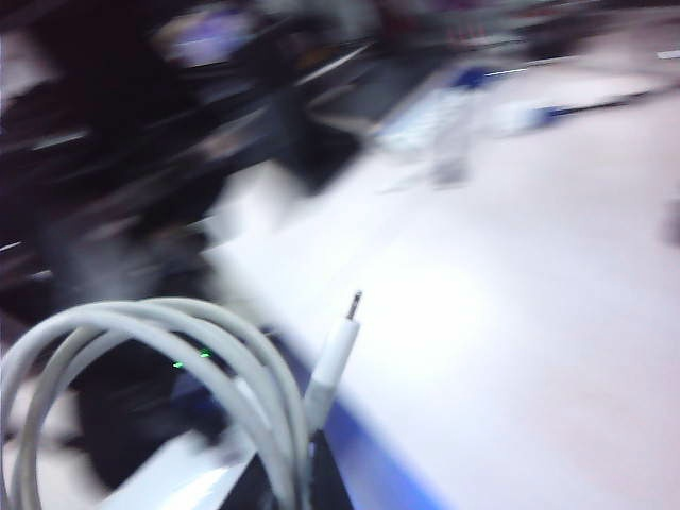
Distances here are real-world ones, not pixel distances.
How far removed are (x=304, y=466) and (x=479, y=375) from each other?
0.43 metres

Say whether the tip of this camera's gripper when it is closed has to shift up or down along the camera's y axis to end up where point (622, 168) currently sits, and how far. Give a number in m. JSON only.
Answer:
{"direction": "up", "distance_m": 0.135}

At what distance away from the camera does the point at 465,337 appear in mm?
525

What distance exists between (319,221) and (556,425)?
1.633 ft

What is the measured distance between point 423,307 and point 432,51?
0.61m

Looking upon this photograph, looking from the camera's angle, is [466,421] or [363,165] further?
[363,165]

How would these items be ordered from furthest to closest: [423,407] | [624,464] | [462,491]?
[423,407], [462,491], [624,464]

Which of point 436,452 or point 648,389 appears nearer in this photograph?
point 648,389

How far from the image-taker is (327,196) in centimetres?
85.0

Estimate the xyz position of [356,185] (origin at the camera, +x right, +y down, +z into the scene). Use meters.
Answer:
(0.018, -0.116, 0.825)

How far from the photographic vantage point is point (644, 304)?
1.472 ft

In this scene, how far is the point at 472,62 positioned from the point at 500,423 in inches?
25.02

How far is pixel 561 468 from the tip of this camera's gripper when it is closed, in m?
0.38

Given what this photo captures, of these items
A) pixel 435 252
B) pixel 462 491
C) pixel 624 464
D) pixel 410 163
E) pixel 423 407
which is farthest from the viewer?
pixel 410 163

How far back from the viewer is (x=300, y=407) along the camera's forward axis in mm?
102

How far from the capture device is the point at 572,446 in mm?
407

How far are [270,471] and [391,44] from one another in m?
1.07

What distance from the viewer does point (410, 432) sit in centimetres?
48.9

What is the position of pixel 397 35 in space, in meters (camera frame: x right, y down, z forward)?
(0.108, -0.454, 1.011)

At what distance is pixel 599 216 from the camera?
0.53 m

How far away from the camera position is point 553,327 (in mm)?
481

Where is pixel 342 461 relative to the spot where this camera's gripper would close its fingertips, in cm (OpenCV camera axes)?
(0.5, 18.1, 41.4)

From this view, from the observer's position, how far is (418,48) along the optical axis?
1.00 meters

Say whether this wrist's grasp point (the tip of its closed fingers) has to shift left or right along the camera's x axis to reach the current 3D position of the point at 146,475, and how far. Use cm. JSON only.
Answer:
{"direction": "left", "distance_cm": 25.8}

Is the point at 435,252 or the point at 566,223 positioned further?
the point at 435,252

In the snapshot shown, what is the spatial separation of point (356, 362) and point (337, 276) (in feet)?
0.51

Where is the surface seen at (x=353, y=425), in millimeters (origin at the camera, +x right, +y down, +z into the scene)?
(8, 188, 530)
